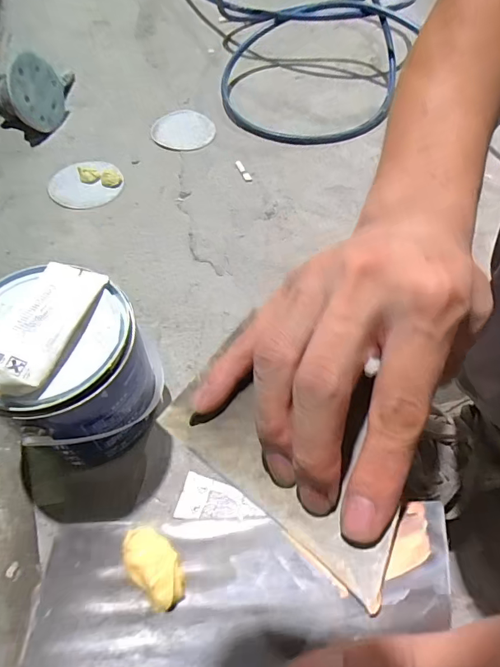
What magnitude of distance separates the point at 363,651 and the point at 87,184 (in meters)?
0.72

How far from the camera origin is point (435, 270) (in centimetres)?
16.1

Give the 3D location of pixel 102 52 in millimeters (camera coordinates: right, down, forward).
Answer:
(-317, -605, 943)

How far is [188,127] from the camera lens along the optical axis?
80.4 centimetres

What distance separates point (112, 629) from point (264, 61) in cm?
103.7

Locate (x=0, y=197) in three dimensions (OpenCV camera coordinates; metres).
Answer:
(-0.390, -0.213, 0.686)

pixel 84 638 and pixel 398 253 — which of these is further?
pixel 398 253

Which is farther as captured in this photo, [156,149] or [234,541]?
[156,149]

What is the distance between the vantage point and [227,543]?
162mm

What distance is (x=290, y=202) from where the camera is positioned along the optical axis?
2.323 ft

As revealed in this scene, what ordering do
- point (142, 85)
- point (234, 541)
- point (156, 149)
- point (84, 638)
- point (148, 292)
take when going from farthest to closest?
point (142, 85)
point (156, 149)
point (148, 292)
point (234, 541)
point (84, 638)

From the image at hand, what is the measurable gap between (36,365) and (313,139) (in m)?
0.65

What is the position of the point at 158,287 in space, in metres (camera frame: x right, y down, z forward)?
(-0.127, -0.064, 0.607)

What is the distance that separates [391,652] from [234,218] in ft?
2.04

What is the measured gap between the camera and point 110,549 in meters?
0.16

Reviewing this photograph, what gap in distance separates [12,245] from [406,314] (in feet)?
2.06

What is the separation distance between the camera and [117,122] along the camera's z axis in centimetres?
80.1

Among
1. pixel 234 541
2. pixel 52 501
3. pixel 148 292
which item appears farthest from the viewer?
pixel 148 292

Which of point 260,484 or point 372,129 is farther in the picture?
point 372,129

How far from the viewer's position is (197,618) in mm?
144

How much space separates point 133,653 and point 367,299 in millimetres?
138

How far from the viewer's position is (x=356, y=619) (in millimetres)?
144

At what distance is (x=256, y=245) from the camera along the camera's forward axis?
25.81 inches
